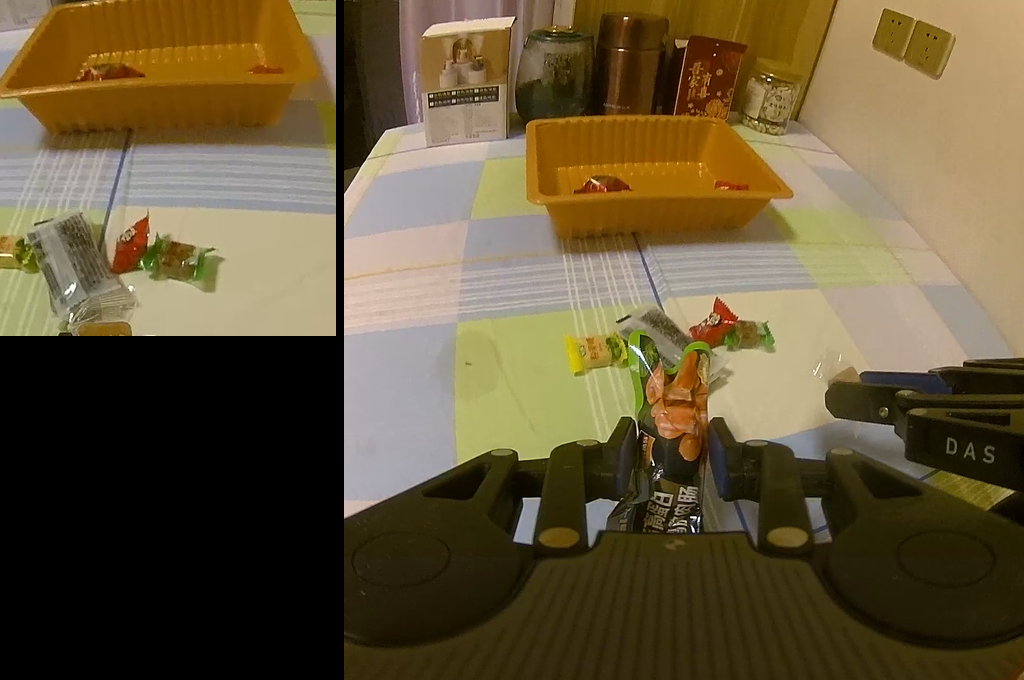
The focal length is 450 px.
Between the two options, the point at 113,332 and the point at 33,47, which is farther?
the point at 33,47

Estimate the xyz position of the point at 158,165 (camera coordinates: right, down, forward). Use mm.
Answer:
(-7, -2, 370)

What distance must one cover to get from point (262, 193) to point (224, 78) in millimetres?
90

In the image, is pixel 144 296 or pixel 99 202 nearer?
pixel 144 296

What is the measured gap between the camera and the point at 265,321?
10.04 inches

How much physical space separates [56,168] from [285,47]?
0.237 meters

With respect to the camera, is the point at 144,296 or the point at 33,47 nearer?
the point at 144,296

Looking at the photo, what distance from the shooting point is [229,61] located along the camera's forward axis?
0.487 metres

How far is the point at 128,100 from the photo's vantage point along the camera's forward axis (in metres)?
0.375

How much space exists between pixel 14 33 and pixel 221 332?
537mm

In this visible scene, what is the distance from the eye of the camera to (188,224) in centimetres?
32.0

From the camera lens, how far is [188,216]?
32.6 cm

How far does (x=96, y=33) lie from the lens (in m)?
0.523

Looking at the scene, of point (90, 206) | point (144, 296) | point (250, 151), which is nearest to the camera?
point (144, 296)

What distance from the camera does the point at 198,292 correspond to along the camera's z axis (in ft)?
0.907

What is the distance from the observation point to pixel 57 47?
0.490 meters

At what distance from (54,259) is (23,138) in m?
0.178

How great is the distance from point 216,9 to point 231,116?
174 millimetres

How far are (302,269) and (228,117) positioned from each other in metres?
0.154

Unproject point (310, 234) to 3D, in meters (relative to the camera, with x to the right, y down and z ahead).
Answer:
(0.099, 0.043, 0.302)

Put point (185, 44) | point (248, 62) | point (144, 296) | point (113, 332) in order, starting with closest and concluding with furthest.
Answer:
point (113, 332), point (144, 296), point (248, 62), point (185, 44)

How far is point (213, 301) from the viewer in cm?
27.0

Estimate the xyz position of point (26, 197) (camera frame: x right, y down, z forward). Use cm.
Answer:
(-11.5, 2.3, 36.0)
